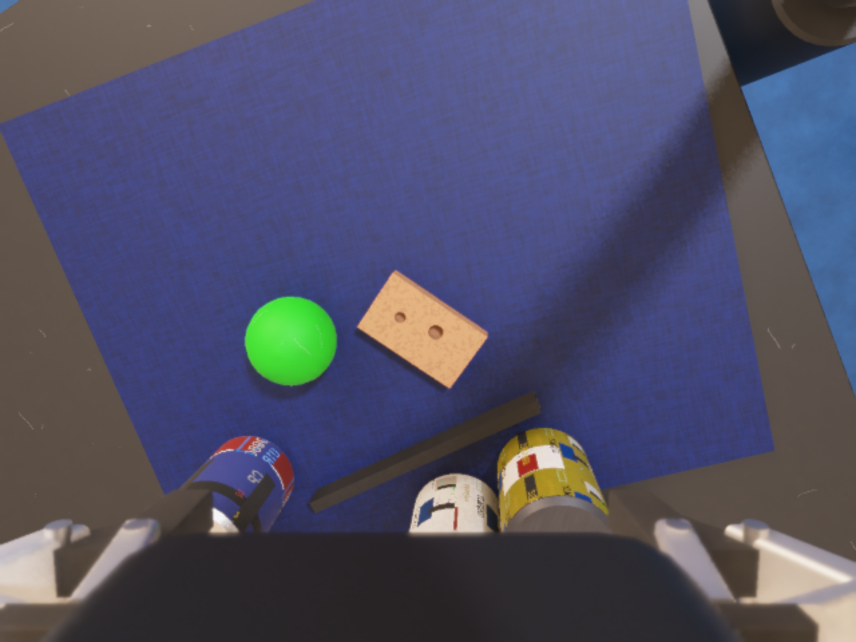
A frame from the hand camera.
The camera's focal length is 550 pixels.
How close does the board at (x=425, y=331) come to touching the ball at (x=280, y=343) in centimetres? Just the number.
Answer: 1.7
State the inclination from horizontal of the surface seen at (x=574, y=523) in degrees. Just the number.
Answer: 0
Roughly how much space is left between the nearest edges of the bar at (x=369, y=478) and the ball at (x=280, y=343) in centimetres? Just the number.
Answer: 9.5
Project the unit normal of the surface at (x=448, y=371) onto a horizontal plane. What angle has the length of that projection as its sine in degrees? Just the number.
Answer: 0
